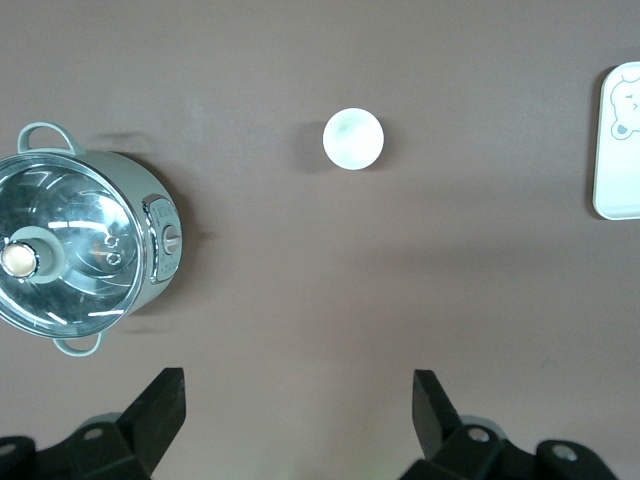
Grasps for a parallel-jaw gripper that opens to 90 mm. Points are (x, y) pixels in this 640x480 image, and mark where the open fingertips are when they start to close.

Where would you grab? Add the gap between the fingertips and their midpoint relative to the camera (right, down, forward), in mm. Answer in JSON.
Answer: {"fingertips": [[325, 120], [378, 160]], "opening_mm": 90, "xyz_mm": [40, -141, 528]}

